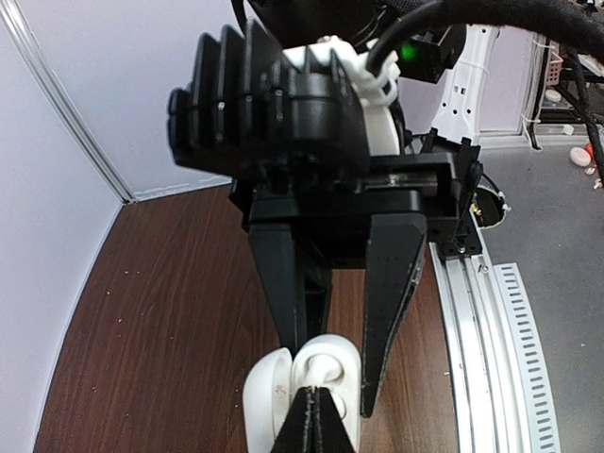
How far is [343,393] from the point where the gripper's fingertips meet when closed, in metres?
0.01

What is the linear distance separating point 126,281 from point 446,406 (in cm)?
58.9

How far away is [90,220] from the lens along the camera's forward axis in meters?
0.65

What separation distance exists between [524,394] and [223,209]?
23.59 inches

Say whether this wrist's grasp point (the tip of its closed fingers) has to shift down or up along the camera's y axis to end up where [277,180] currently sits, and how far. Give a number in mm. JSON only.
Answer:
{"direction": "up", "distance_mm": 67}

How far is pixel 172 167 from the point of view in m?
0.71

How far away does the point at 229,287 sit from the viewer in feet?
1.63

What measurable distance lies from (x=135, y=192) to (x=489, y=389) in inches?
34.38

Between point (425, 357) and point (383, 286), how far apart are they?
1.017 ft

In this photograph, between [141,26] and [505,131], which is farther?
[505,131]

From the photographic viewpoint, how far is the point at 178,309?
489 millimetres

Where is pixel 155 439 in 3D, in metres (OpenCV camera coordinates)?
(-0.220, 0.289, 0.352)

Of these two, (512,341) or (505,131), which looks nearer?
(512,341)

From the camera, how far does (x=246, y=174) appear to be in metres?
0.07

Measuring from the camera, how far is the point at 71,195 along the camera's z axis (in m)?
0.60

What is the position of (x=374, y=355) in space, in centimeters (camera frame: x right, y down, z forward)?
(2.3, 4.3, 10.7)

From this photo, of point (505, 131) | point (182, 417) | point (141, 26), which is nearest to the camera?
point (182, 417)

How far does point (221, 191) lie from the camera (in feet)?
2.17

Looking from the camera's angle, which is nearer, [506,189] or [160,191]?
[506,189]

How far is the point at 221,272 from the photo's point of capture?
20.47 inches

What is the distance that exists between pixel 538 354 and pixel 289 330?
37.8 cm

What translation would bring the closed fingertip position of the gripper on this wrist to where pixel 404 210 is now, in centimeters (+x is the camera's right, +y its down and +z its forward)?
(3.2, -6.2, 1.6)

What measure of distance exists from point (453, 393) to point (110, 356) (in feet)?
1.76

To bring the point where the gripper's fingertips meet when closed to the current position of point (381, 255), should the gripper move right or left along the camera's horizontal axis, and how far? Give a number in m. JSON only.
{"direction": "right", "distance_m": 0.024}

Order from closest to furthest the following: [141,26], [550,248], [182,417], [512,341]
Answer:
[512,341], [182,417], [550,248], [141,26]

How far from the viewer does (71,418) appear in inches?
15.11

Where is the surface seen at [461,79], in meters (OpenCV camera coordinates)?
(0.190, -0.197, 0.336)
